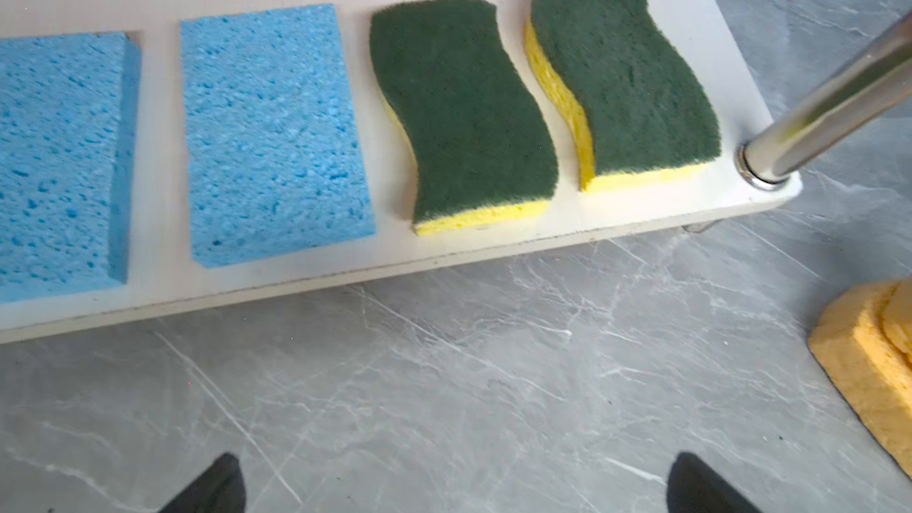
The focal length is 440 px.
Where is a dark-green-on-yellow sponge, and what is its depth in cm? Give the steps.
Location: (627, 95)
Endpoints: (556, 104), (679, 54)
Size in pixels = √((679 − 556)² + (104 − 54)²) = 133 px
Physical size ≈ 6.8 cm
Depth = focal length × physical size / size in pixels = 440 × 6.8 / 133 = 22.5 cm
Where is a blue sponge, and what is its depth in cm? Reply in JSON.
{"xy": [19, 231], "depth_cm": 18.0}
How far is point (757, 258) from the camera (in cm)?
29.5
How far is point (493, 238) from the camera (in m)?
0.21
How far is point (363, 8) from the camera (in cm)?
25.3
